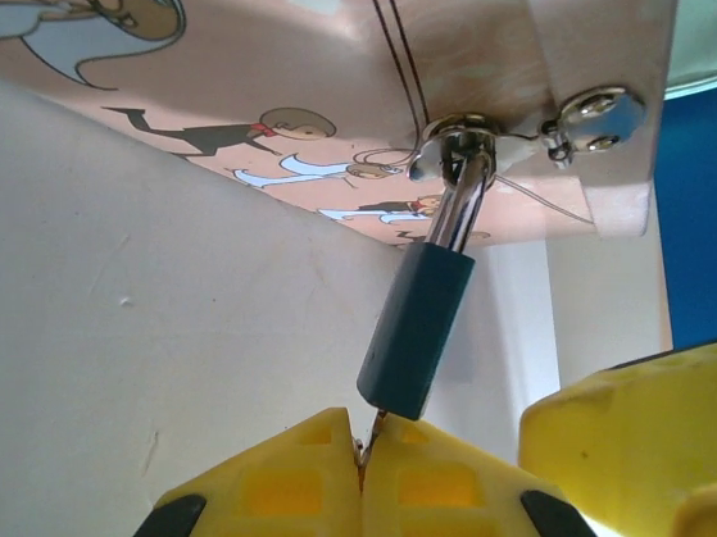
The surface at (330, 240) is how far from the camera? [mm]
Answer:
153 mm
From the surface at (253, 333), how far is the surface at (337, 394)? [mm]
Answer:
43 mm
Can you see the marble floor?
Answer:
no
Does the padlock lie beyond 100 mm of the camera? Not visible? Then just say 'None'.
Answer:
no
